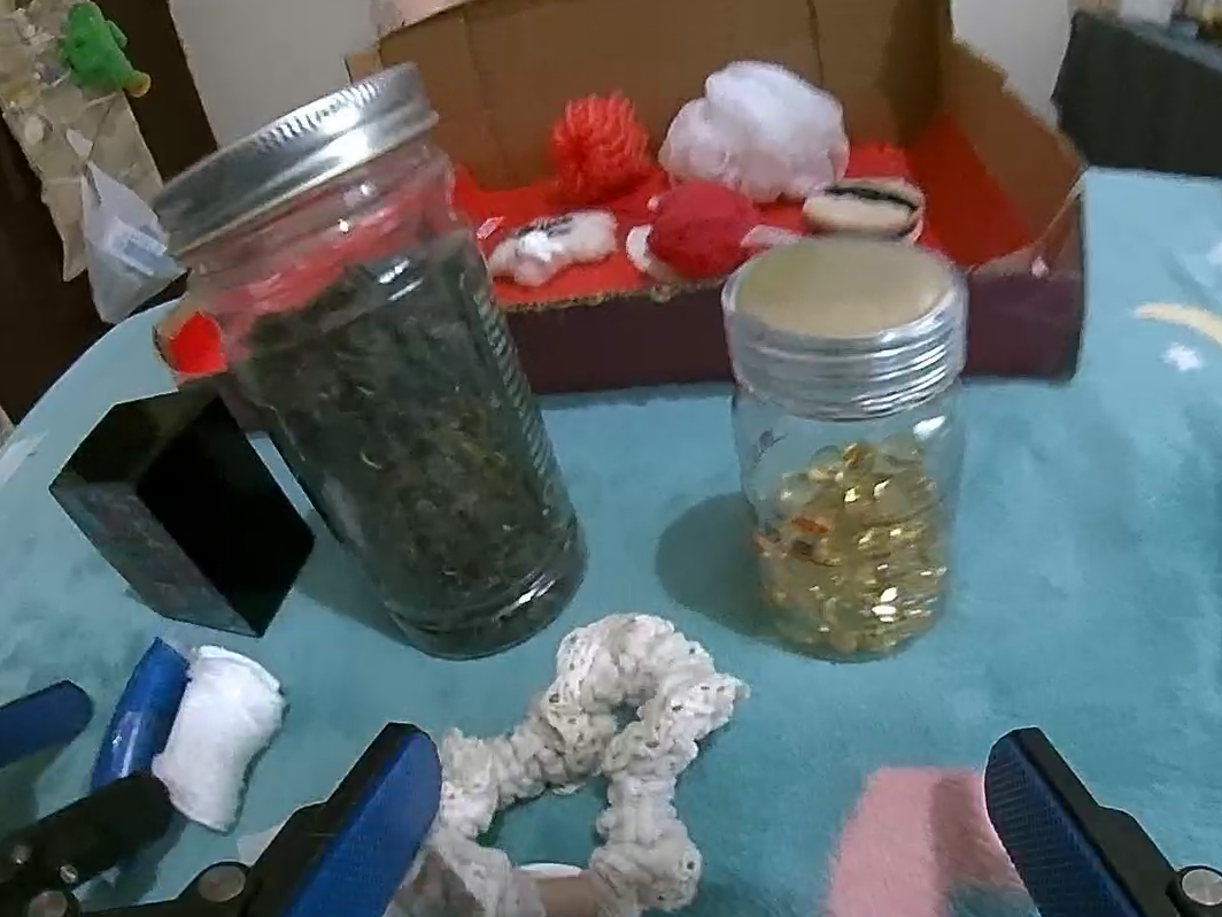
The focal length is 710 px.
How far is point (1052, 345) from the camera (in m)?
0.19
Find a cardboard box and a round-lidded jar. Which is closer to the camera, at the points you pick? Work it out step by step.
Cardboard box: pixel (851, 13), depth: about 31.6 cm
Round-lidded jar: pixel (844, 334), depth: about 9.8 cm
Depths: 9.8 < 31.6
Closer: round-lidded jar
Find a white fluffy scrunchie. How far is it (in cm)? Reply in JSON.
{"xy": [621, 662], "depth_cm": 13.1}
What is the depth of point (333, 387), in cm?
11.1
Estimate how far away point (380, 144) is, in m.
0.09
